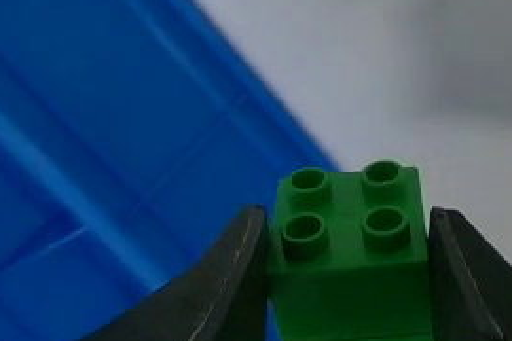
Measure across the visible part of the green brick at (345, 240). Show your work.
Actual size ≈ 3.4 cm
Edges: (341, 174), (353, 338)
Size in the image = √((353 − 341)² + (338 − 174)²) = 164 px
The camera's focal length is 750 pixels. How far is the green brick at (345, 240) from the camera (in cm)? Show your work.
Distance = focal length × actual size / size in the image = 750 × 3.4 / 164 = 15.5 cm
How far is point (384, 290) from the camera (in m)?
0.144
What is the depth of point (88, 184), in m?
0.219
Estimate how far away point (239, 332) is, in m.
0.100
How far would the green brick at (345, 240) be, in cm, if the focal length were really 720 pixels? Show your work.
Distance = focal length × actual size / size in the image = 720 × 3.4 / 164 = 14.9 cm
